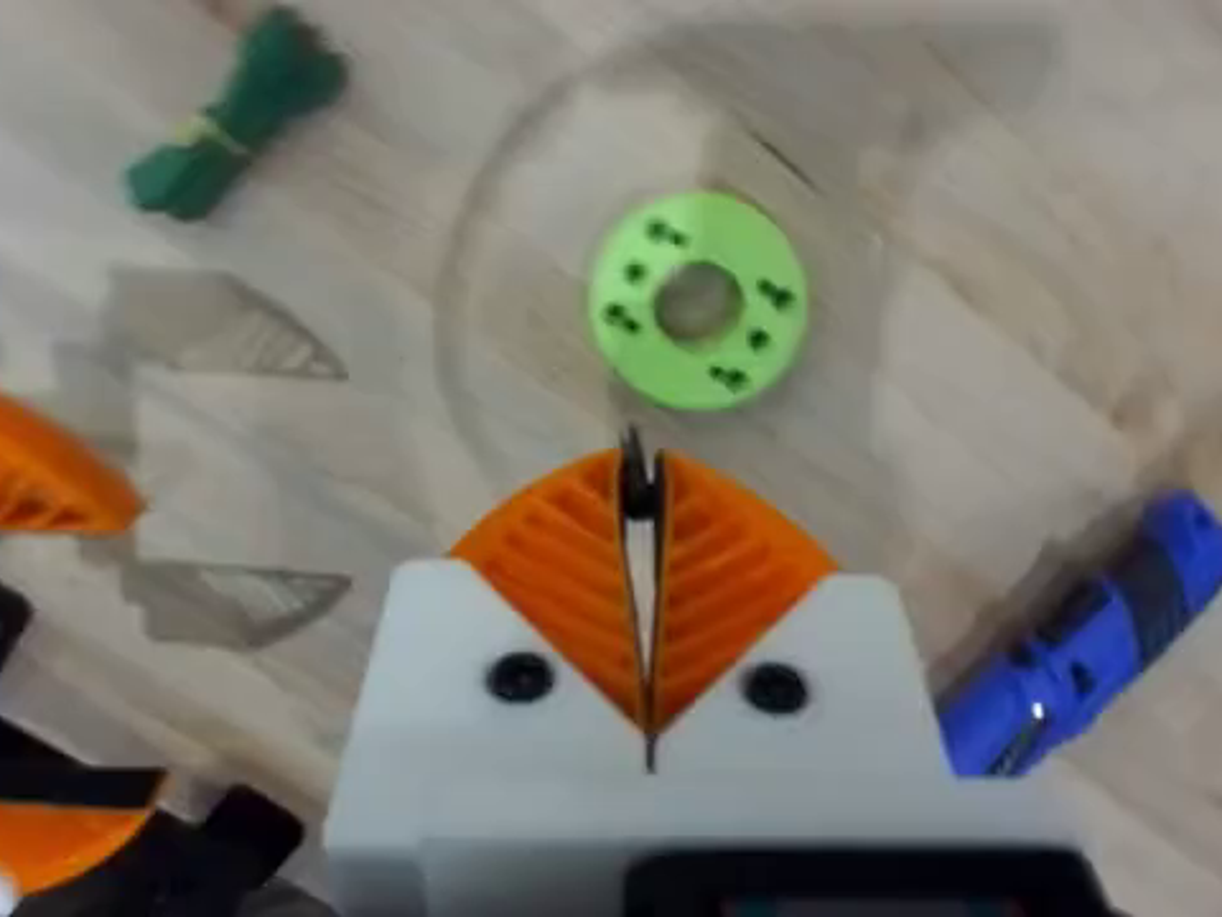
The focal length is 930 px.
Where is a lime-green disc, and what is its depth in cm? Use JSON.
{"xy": [696, 227], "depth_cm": 37.2}
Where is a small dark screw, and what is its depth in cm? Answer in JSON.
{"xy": [520, 678], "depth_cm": 14.5}
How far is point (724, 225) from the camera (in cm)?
37.1
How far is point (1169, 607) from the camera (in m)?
0.403
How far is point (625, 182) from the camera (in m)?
0.384
